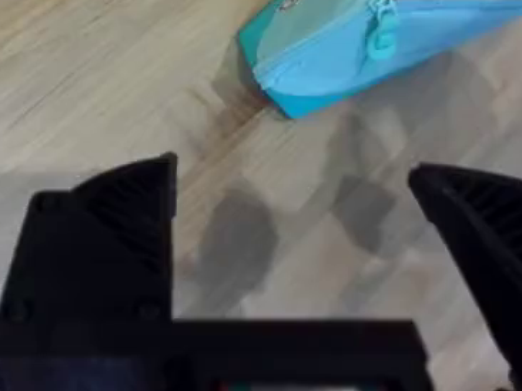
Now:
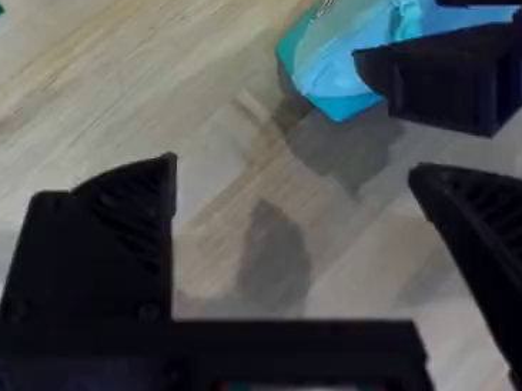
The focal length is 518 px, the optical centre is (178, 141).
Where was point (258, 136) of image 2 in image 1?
[213, 127]
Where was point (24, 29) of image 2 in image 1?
out of view
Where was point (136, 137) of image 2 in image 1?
[83, 122]
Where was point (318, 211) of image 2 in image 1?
[268, 209]
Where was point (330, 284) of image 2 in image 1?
[274, 283]
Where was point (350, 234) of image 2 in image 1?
[298, 233]
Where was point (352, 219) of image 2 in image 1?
[302, 217]
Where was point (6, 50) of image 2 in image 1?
out of view
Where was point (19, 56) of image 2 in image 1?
out of view
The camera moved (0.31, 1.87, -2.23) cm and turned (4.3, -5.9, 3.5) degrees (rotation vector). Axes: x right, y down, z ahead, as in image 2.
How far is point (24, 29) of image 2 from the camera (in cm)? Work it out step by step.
In image 1: out of view, so can't triangulate
Estimated depth ≈ 36.9 cm
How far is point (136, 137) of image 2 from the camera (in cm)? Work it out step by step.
In image 1: (83, 122)
Lens distortion: small
Without the rotation = (83, 122) rotated by (-4.3, 5.9, -3.5) degrees = (137, 165)
Disparity in y = 165 - 137 = 28 px
Pixels from centre = 165 - 141 = 24 px
Depth = (focal length · move down - pixels from centre · move ahead) / disparity = (518 · 1.87 - 24 · (-2.23)) / 28 = (968.66 - (-53.52)) / 28 = 1022.18 / 28 = 36.5 cm
